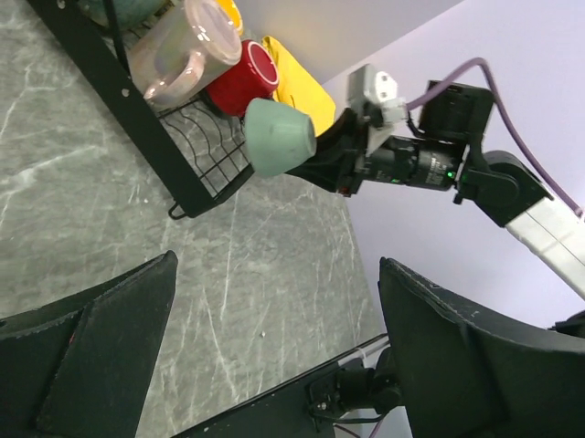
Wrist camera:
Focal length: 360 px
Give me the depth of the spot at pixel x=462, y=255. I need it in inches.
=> Depth: 31 in.
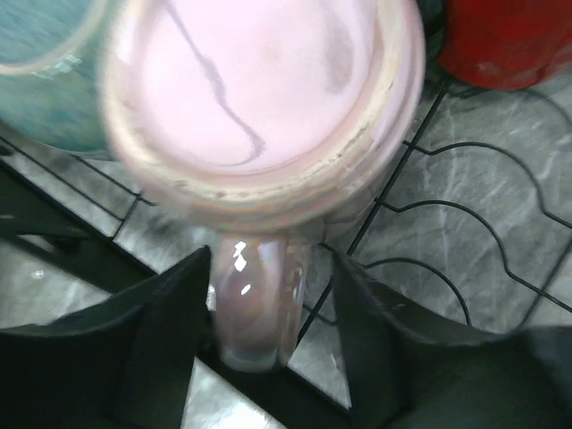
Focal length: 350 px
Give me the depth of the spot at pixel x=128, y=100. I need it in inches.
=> Depth: 3 in.
